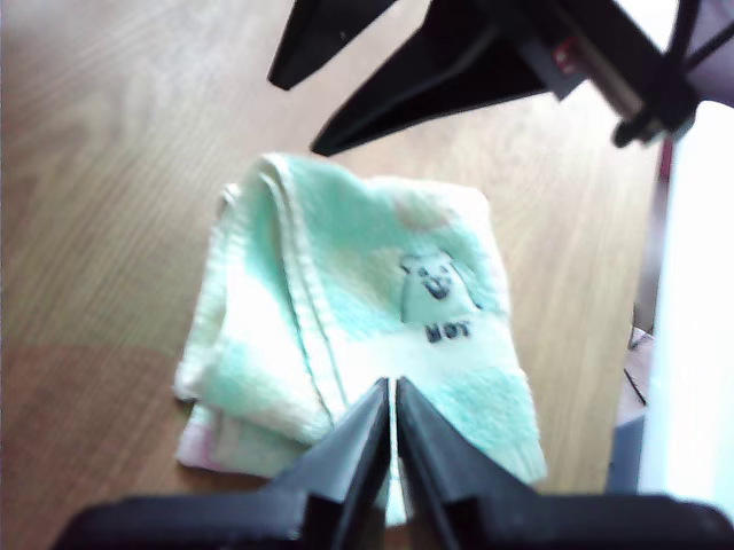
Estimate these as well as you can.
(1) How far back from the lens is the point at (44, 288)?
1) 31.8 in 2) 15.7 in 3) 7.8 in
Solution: 3) 7.8 in
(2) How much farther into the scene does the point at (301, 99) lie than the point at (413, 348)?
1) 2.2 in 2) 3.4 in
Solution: 2) 3.4 in
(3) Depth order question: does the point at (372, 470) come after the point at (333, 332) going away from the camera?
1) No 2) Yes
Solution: 1) No
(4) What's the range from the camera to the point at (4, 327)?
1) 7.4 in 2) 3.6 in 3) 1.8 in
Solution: 1) 7.4 in
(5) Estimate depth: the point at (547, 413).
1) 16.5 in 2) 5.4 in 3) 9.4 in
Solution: 3) 9.4 in
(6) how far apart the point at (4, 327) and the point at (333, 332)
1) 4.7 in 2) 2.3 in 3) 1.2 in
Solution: 1) 4.7 in
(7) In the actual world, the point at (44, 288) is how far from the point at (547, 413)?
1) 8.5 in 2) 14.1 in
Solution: 1) 8.5 in
